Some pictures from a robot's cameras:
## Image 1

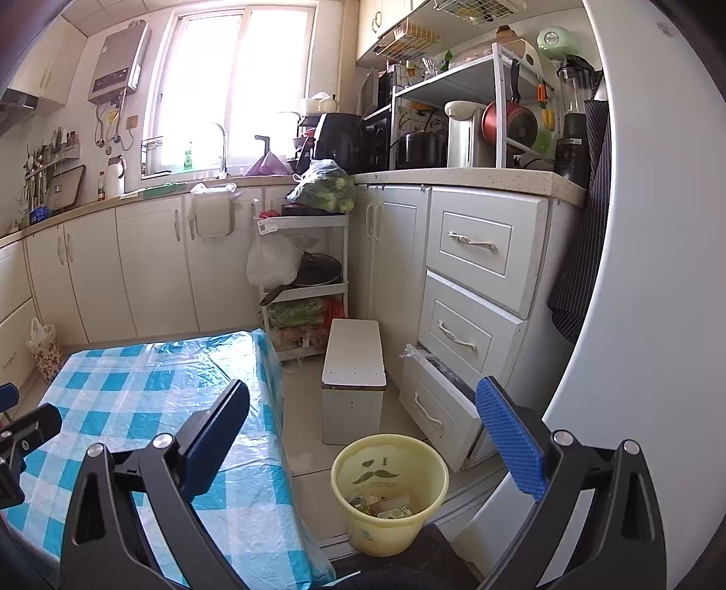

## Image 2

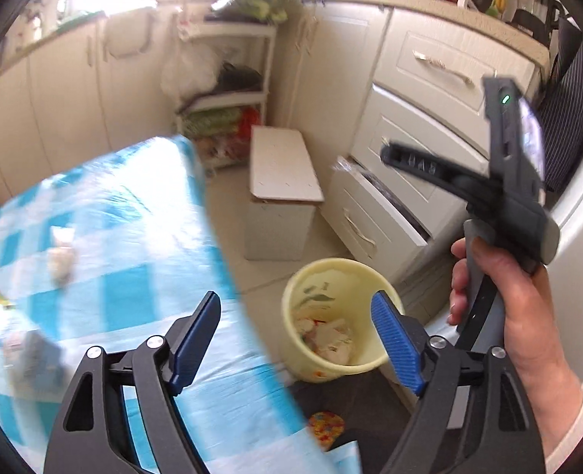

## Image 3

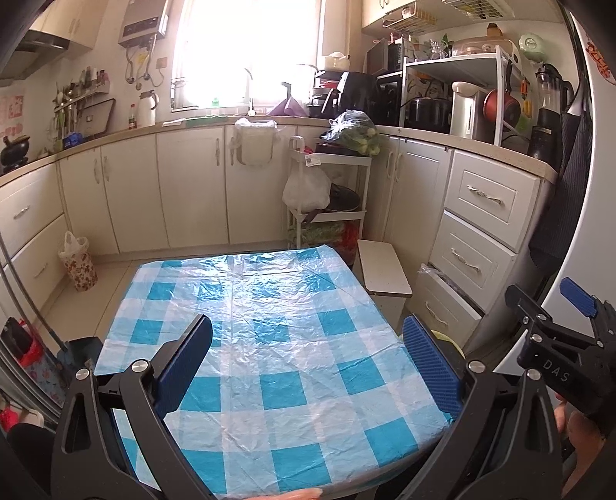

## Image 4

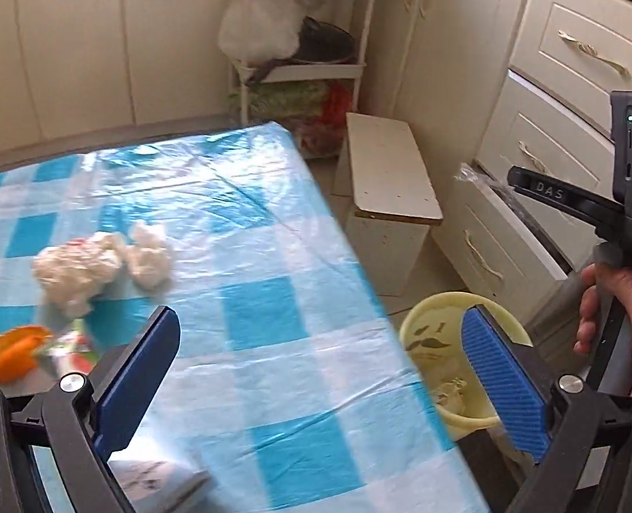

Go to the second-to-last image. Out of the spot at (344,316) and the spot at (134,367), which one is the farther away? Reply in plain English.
The spot at (344,316), it's more distant.
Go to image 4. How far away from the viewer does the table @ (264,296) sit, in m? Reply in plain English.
The table @ (264,296) sits about 0.265 m away.
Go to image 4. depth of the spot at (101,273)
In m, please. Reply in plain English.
About 0.218 m from the camera.
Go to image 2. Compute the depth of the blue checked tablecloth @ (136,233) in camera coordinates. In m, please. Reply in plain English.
It's 0.196 m away.
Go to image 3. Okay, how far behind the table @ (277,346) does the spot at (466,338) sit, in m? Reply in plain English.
Looks like 0.264 m.
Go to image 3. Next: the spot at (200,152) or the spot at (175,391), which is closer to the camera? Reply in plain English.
Looks like the spot at (175,391).
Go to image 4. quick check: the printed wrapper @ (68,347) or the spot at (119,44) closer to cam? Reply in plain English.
The printed wrapper @ (68,347) is nearer.
